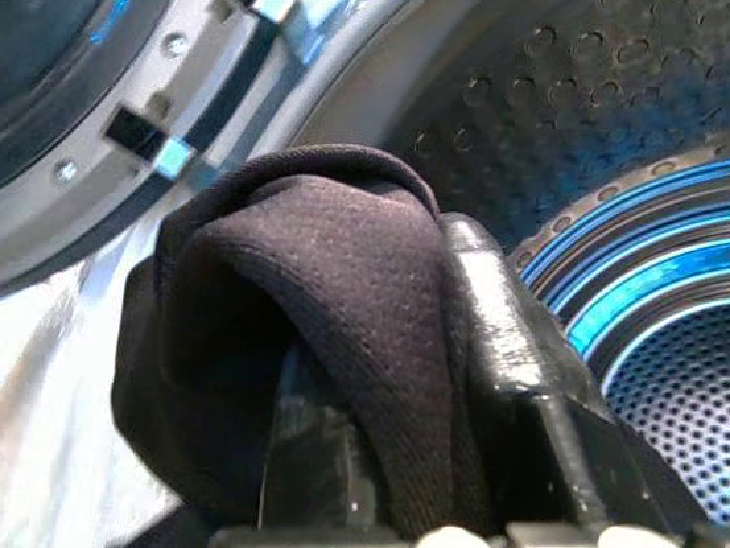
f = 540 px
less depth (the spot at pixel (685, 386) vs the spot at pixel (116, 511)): The spot at pixel (116, 511).
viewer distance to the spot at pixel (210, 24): 22.6 centimetres.
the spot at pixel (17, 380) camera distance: 25.4 centimetres.
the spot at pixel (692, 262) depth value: 59.1 centimetres.
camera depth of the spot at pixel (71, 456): 23.0 centimetres.
